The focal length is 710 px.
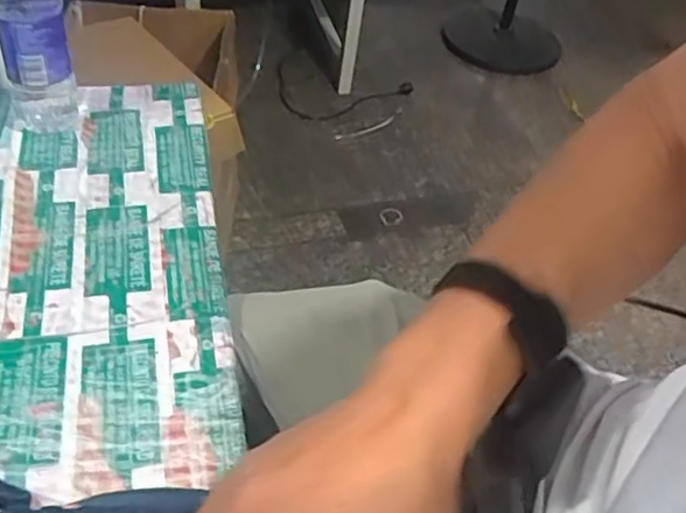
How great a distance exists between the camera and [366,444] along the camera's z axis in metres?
0.32

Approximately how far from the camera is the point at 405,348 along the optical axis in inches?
13.60

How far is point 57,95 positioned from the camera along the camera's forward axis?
2.465 feet

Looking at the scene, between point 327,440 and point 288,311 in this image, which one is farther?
point 288,311

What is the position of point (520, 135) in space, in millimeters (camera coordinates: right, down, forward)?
(507, -345, 2020)

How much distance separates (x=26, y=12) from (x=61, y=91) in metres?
0.10

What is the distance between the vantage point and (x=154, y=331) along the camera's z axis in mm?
576

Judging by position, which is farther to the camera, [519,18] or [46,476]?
[519,18]

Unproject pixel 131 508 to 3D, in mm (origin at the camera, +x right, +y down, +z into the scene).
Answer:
(-121, 144, 416)

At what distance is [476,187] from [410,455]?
1575 millimetres

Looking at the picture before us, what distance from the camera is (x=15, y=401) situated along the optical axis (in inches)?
20.51

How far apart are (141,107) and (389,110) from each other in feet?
4.48

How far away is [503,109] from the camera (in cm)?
209.9

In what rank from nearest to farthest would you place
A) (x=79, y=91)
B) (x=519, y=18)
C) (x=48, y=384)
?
1. (x=48, y=384)
2. (x=79, y=91)
3. (x=519, y=18)

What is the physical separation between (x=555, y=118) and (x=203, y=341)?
1738 millimetres

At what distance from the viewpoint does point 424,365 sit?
33.4cm

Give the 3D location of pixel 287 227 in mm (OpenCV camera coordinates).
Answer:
(-130, -68, 1677)

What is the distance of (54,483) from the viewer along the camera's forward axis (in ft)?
1.58

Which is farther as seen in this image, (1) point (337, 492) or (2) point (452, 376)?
(2) point (452, 376)

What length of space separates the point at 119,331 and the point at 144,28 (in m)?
0.85

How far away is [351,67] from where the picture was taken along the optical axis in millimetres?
2050

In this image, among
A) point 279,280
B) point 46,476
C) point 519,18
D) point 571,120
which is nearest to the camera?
point 46,476

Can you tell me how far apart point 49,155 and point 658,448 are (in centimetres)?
60.3
